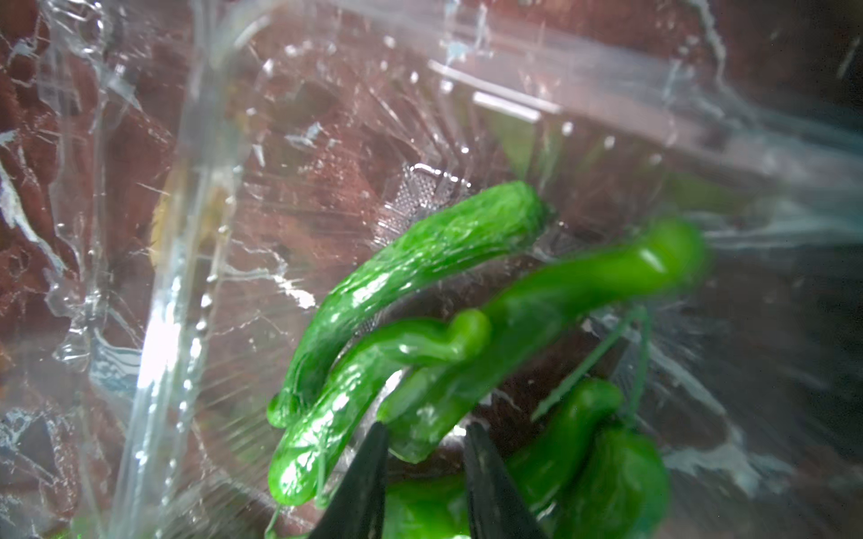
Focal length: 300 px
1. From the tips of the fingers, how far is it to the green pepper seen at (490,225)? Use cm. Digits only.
6.5
